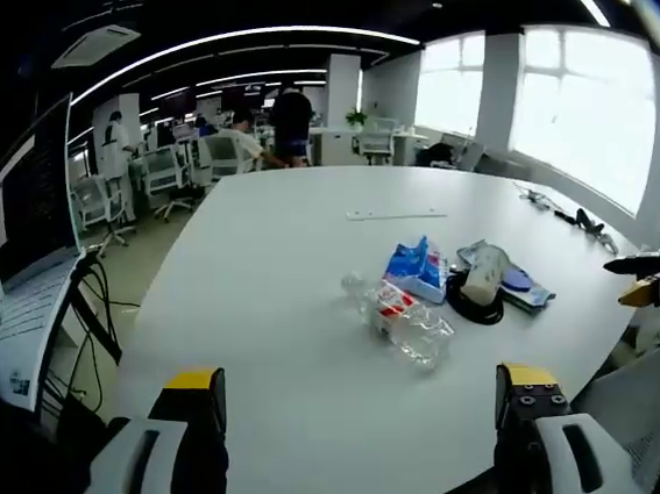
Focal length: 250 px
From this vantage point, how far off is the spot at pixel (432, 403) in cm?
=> 21.5
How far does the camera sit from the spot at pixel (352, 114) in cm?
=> 333.8
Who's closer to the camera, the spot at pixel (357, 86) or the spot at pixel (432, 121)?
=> spot at pixel (432, 121)
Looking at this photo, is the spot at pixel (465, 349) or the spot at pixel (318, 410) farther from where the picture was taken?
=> spot at pixel (465, 349)
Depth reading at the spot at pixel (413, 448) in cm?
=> 17.3
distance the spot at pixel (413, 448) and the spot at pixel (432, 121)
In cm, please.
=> 447.1
